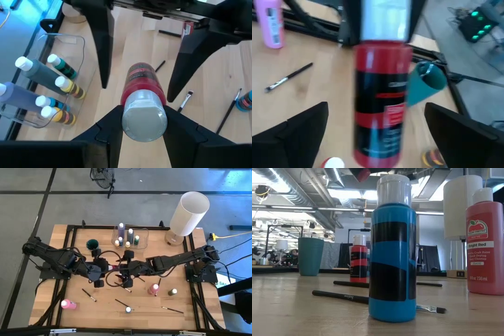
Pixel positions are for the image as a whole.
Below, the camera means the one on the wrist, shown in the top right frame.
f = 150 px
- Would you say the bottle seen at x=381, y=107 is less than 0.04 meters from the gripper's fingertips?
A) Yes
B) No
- A
